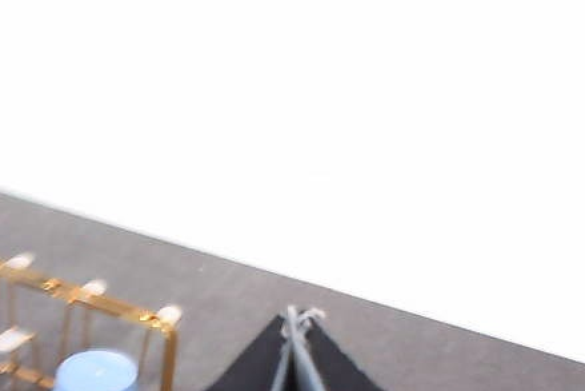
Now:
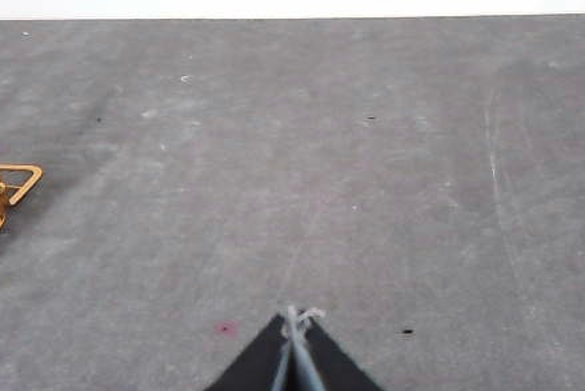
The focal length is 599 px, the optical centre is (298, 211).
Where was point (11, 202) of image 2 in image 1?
out of view
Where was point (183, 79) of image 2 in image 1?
hidden
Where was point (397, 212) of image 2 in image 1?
out of view
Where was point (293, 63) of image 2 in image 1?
[394, 368]
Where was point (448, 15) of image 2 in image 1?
[536, 345]
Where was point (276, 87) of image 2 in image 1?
out of view
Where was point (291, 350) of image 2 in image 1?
on the gripper
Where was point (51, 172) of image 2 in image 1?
out of view
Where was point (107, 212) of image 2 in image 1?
out of view
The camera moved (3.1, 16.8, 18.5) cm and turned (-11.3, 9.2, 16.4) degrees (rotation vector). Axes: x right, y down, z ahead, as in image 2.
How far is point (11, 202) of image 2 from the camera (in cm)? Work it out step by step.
In image 1: out of view, so can't triangulate
Depth by eye ≈ 38.0 cm
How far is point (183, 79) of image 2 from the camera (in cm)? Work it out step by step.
In image 1: hidden, so can't triangulate
Depth by eye ≈ 55.8 cm
